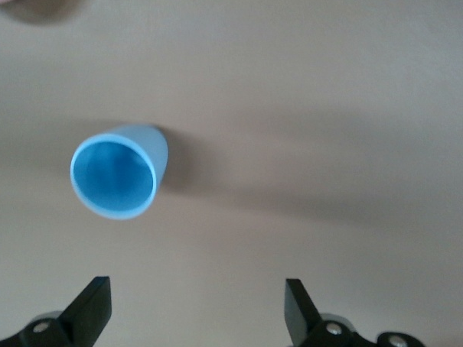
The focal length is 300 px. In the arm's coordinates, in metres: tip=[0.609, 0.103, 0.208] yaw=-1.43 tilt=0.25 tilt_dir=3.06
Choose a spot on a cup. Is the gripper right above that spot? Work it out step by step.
Cup: at (119, 165)
Where the gripper would land: (218, 165)
Gap right in the picture ≈ -0.114 m
Gap up in the picture ≈ 0.008 m
Picture right, in the arm's axes = (cos(yaw), sin(yaw)) = (cos(-1.43), sin(-1.43)) = (0.140, -0.990)
Picture up, in the arm's axes = (-sin(yaw), cos(yaw)) = (0.990, 0.140)
Move = gap right × picture right + gap up × picture up = -0.114 × (0.140, -0.990) + 0.008 × (0.990, 0.140) = (-0.008, 0.114) m
Goal = tip + move = (0.609, 0.103) + (-0.008, 0.114) = (0.601, 0.217) m
Length of the move = √((-0.008)² + 0.114²) = 0.114 m
Lined up (within 0.02 m)? 0.114 ≥ 0.02, so no
